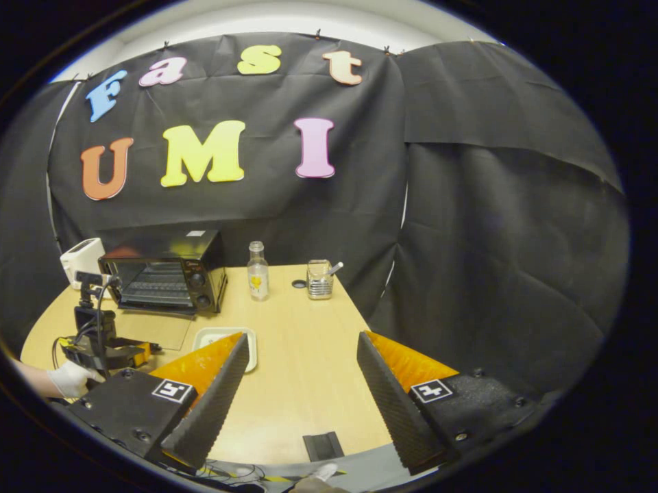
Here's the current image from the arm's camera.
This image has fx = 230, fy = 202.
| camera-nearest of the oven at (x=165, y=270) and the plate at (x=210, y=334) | plate |
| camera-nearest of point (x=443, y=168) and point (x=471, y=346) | point (x=471, y=346) |
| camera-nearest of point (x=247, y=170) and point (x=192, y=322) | point (x=192, y=322) |
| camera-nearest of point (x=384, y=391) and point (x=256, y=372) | point (x=384, y=391) |
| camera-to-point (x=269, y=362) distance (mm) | 376 |
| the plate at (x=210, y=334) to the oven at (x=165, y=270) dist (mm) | 323 |
